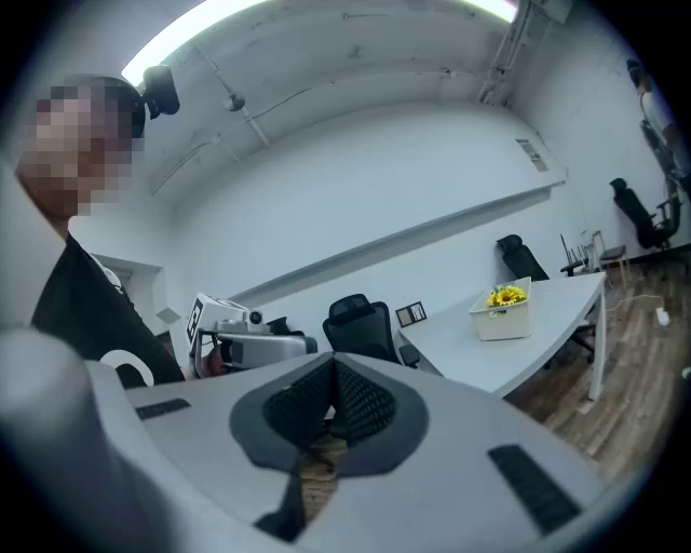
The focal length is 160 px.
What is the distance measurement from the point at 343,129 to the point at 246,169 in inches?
44.10

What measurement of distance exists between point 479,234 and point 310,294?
5.355 ft

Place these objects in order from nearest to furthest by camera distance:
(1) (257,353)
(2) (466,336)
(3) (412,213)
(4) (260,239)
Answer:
(1) (257,353) < (2) (466,336) < (3) (412,213) < (4) (260,239)

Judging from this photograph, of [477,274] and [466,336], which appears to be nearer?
[466,336]

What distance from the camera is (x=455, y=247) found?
1.244 m

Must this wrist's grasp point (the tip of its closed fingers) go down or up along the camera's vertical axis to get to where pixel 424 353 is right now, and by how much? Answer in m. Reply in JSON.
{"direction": "down", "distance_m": 0.313}

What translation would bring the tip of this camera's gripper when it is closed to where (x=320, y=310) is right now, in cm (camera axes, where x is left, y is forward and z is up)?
(17.0, 121.0, -22.5)

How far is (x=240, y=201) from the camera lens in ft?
4.617

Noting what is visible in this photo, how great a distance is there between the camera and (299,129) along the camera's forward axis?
141.3cm

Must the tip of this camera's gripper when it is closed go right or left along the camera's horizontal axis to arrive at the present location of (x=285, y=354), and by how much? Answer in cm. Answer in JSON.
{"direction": "left", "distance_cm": 4.0}

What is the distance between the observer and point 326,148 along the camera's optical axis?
1347 mm

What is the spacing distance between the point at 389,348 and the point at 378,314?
0.830 feet

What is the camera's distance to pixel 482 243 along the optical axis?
1.215 metres

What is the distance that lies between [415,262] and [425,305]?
35.7 centimetres

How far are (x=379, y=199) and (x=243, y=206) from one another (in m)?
1.282

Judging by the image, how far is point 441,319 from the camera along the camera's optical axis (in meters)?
1.040

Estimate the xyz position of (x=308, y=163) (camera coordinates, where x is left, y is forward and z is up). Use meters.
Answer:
(0.316, 1.353, 1.072)

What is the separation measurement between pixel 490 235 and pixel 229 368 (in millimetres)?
1929

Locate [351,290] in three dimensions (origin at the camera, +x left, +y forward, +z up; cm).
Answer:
(-7.9, 131.1, -10.8)

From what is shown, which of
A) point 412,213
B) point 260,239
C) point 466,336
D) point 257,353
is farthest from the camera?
point 260,239

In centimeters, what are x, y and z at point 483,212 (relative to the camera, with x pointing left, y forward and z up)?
(-137.1, 123.1, 62.5)

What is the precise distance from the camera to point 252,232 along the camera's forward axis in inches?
53.20

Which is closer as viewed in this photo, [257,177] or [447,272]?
[447,272]

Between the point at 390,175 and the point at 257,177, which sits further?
the point at 257,177

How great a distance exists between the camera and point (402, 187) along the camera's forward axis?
1.220m

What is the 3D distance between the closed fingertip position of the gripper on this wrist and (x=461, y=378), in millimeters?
570

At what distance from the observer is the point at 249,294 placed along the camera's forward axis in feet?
4.529
